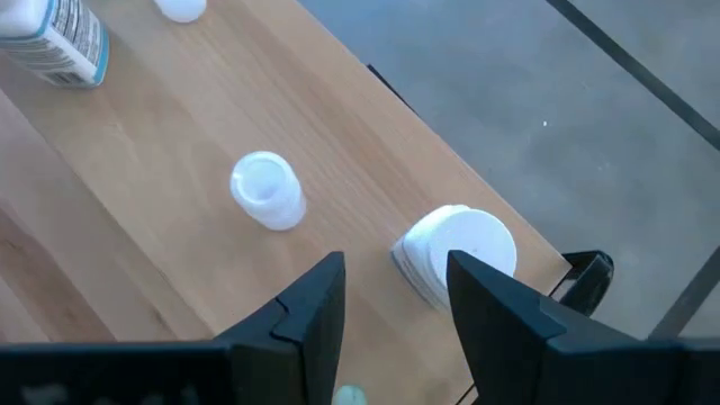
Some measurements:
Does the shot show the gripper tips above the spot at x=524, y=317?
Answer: Yes.
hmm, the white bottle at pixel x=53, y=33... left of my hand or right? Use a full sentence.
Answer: The white bottle at pixel x=53, y=33 lies to the gripper's left.
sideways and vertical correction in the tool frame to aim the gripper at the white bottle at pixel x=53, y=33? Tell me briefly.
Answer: Move 18.9 cm left and 7.4 cm up.
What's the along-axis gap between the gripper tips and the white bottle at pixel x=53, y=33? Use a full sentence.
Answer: The remaining forward travel before the fingers are even with the white bottle at pixel x=53, y=33 is 13.0 cm.
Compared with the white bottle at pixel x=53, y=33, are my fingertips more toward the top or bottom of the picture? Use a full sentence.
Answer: The fingertips are nearer the bottom of the picture than the white bottle at pixel x=53, y=33.
